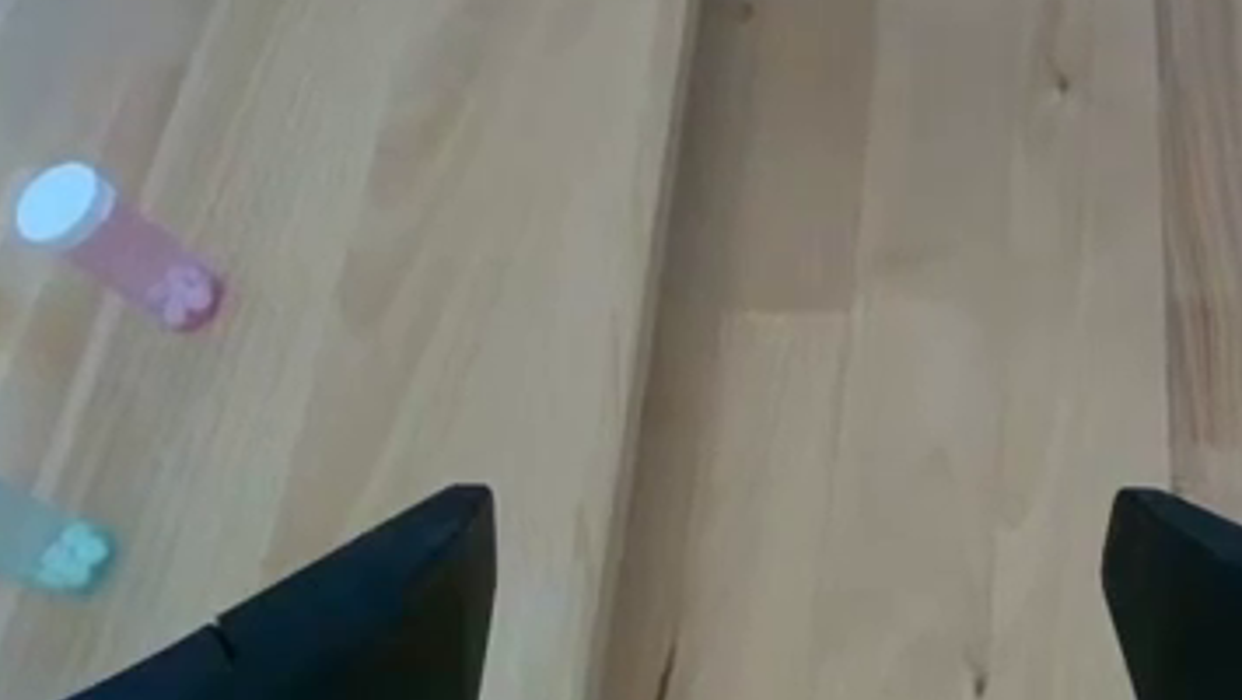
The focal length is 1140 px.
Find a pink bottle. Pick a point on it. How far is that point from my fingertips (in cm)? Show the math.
Where the fingertips would meet: at (796, 559), depth: about 11.0 cm
Pink bottle: at (78, 222), depth: about 31.8 cm
Forward = object depth - fingertip depth = 31.8 - 11.0 = 20.8 cm
Right of the fingertips: about -18.3 cm
Down from the fingertips: about -5.8 cm
Straight-line distance = sqrt(forward^2 + right^2 + down^2) = sqrt(20.8^2 + (-18.3)^2 + (-5.8)^2) = 28.3 cm
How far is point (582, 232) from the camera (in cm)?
34.6
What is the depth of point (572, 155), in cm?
36.0
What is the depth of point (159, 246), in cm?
35.2
